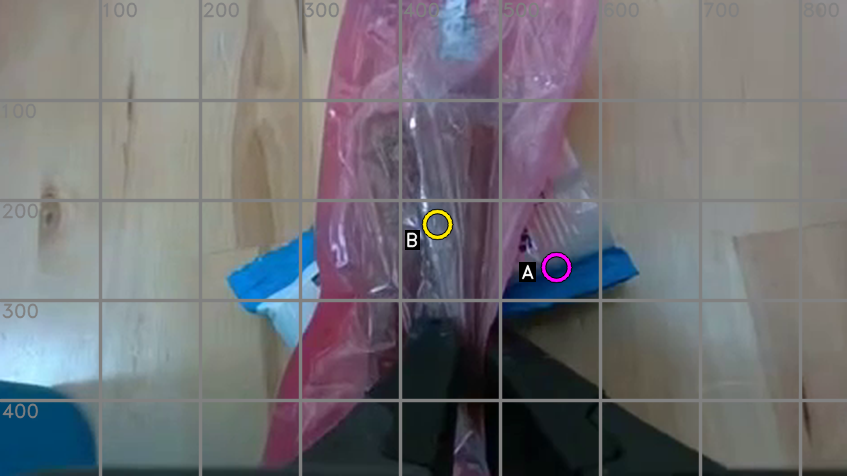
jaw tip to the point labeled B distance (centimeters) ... 2.4
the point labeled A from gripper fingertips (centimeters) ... 2.2
